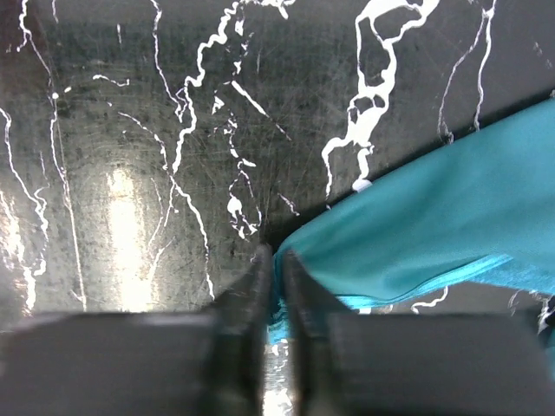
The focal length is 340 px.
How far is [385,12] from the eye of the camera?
13.1 centimetres

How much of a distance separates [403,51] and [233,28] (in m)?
0.068

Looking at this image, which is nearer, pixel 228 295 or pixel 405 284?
pixel 228 295

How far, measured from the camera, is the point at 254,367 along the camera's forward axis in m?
0.075

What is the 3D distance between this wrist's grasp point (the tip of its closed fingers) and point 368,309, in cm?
5.3

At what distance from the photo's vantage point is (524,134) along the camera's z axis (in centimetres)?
14.2

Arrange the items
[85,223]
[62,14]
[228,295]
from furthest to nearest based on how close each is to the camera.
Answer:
[85,223]
[62,14]
[228,295]

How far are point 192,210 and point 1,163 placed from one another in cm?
7.6

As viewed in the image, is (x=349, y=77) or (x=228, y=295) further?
(x=349, y=77)

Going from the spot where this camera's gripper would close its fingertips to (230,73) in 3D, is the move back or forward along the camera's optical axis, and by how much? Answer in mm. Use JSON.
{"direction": "back", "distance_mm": 18}

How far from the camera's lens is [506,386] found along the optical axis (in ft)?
0.097

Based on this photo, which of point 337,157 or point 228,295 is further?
point 337,157

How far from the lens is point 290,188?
145 mm

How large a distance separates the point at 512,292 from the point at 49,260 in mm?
219

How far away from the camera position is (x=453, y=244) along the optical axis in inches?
5.81

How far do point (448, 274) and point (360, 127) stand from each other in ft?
0.256

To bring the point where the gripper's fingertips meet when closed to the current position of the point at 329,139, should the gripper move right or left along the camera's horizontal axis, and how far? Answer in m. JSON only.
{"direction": "right", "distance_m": 0.022}

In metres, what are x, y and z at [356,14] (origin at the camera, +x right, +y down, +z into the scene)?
(0.029, -0.076, 0.130)

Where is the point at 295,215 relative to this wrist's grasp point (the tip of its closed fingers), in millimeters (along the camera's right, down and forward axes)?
(8, -18, -1)

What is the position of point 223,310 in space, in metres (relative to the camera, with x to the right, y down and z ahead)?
(-0.014, 0.024, 0.081)

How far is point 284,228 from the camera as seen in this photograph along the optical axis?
15.0cm

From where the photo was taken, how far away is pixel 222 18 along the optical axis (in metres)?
0.126

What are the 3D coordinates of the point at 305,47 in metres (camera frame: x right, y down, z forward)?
(0.010, -0.064, 0.131)

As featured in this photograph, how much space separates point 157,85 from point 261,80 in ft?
0.132

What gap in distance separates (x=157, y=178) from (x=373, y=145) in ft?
0.299

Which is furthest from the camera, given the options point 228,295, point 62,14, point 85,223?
point 85,223

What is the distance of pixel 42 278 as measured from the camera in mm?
146
